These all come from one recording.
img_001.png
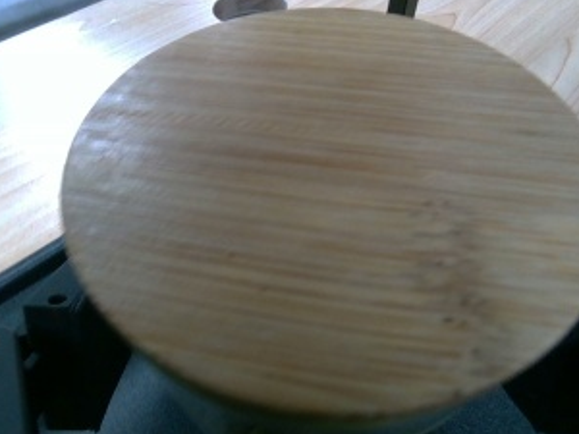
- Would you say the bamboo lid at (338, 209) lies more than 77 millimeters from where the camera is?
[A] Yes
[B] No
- B
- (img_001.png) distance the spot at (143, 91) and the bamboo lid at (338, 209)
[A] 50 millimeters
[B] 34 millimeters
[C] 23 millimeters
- B
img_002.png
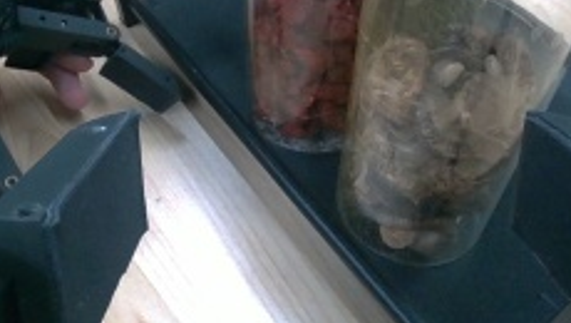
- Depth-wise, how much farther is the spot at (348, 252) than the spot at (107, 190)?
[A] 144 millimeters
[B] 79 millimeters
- A
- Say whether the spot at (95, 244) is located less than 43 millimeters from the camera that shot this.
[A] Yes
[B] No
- B
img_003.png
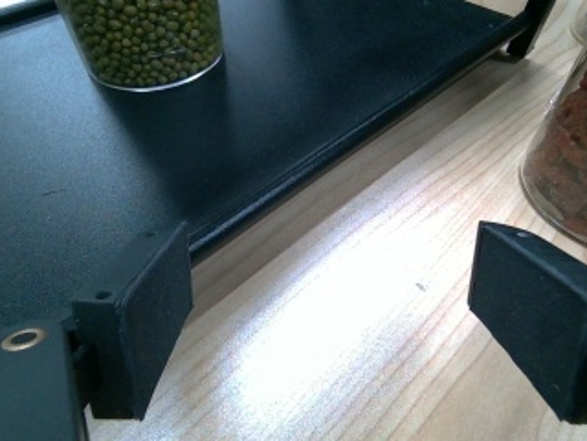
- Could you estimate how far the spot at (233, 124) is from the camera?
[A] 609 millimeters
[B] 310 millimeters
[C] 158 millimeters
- C
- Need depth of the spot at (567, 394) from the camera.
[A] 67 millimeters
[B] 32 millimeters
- A
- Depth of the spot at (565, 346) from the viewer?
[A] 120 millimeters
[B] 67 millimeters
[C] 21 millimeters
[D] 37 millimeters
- B
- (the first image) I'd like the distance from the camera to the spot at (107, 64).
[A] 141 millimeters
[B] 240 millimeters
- B
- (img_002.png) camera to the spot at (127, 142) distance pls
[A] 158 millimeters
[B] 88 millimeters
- B
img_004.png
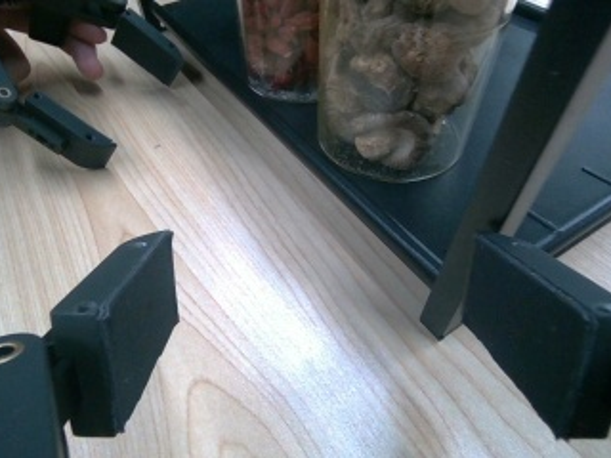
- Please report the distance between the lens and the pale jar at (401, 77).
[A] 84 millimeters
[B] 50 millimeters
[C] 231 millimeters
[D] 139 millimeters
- D
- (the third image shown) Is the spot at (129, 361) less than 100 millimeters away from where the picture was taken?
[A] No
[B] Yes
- B
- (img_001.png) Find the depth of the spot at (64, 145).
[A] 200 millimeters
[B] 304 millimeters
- A
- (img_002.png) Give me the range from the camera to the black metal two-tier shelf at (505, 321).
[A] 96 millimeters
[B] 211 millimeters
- B
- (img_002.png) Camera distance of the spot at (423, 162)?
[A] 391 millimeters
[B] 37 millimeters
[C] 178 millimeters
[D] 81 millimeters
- C
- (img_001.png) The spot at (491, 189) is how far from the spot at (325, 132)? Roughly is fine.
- 20 millimeters
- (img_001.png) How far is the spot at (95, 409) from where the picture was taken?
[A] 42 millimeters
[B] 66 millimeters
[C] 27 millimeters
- B
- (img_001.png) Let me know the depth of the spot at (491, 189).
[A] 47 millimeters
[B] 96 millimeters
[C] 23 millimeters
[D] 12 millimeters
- A
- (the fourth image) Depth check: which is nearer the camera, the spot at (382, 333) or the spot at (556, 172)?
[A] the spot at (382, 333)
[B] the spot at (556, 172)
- A
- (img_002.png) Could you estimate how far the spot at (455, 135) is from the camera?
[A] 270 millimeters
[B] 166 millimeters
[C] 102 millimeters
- B
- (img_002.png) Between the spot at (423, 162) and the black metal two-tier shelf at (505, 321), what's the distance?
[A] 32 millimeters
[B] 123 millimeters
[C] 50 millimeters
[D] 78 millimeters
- D
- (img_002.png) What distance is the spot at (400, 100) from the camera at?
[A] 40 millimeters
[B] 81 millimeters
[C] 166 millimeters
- C
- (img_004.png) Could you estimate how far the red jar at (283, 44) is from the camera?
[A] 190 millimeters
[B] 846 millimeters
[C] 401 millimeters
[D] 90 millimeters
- A
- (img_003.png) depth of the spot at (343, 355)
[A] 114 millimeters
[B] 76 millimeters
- A
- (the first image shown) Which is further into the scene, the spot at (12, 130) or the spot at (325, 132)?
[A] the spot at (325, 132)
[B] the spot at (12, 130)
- B
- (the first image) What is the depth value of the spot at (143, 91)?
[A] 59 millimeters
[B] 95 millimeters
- A
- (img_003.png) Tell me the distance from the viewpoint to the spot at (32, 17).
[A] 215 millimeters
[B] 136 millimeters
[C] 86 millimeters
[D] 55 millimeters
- A
